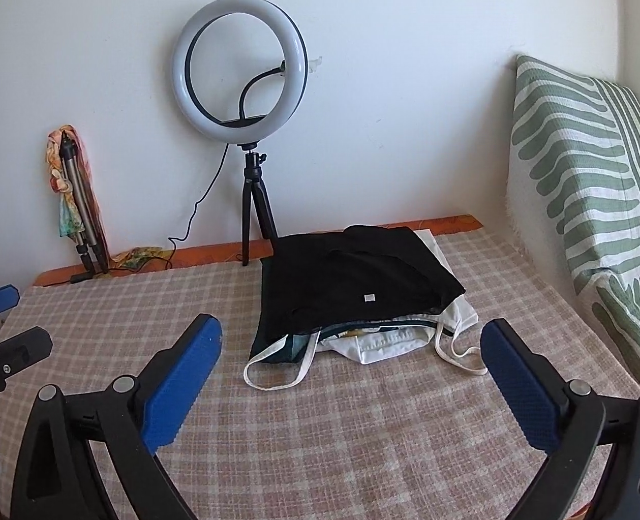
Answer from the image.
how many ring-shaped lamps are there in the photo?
there is one.

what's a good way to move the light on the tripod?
grip the stand, keep it upright and mind the cable

Say which is more distant from the camera: the point at column 187, row 93 or the point at column 556, row 357.
the point at column 187, row 93

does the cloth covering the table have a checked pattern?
yes, it does

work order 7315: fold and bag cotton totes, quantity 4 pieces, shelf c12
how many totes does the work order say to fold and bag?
it says 4 pieces.

Estimate the true distance between the green-striped cushion near column 596, row 174 and the point at column 337, row 203.
approximately 22 inches

